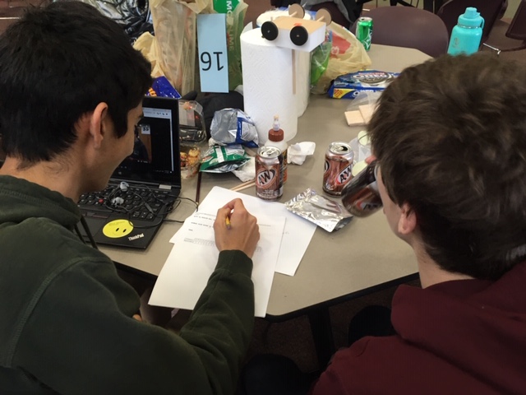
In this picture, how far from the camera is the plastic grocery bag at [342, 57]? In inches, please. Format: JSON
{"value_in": 76.9}

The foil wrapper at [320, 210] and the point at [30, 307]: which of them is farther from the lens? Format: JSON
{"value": "foil wrapper at [320, 210]"}

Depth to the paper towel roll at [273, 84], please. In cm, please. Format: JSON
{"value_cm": 159.7}

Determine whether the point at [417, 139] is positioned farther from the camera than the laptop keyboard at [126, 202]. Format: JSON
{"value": false}

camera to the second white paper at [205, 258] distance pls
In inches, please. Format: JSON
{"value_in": 53.6}

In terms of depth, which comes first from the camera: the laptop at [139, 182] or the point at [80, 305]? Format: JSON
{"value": "point at [80, 305]"}

